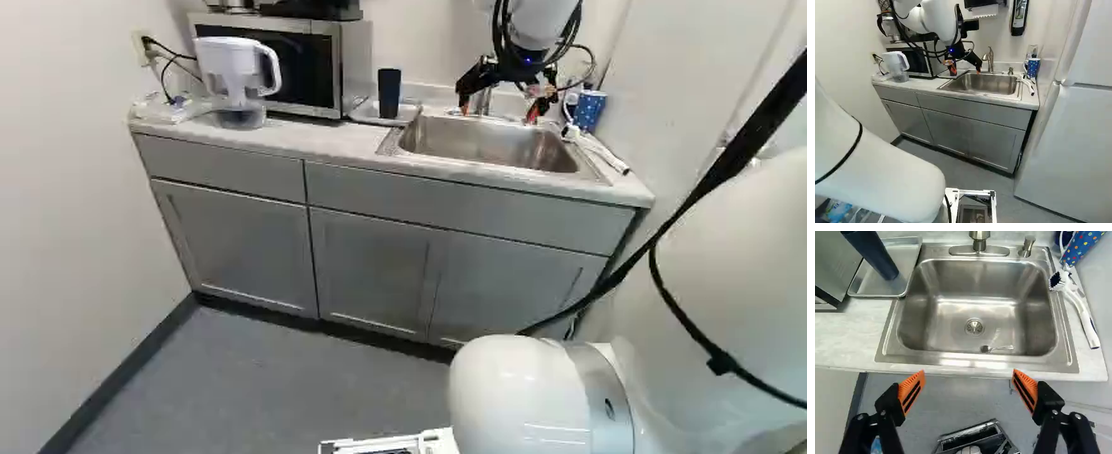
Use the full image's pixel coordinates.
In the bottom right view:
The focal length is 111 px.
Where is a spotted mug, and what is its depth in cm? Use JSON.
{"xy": [1088, 245], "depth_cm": 34.5}
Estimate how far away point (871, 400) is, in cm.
105.7
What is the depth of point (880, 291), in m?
0.417
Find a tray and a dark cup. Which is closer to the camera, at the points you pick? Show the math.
Tray: at (906, 259), depth: about 45.8 cm
Dark cup: at (875, 253), depth: about 33.4 cm
Comparison: 33.4 < 45.8
Answer: dark cup
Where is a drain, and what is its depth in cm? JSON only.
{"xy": [974, 327], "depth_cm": 60.6}
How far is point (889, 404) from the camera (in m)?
0.108
